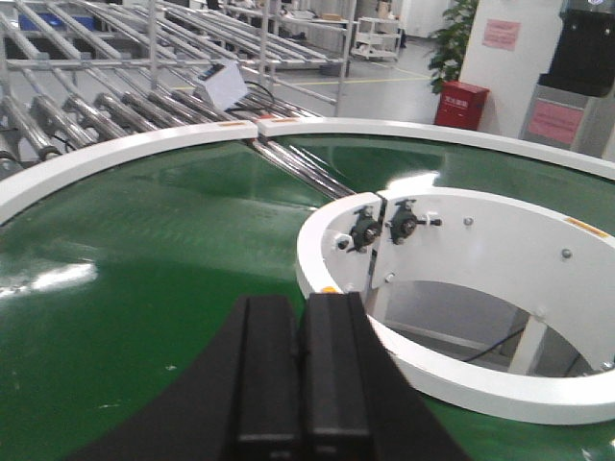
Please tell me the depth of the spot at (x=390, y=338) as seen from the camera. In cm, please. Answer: 59.7
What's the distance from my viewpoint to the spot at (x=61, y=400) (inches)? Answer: 20.3
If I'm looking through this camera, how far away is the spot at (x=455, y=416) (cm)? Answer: 54.6
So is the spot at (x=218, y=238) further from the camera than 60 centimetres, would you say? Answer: Yep
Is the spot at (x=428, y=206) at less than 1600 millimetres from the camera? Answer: Yep
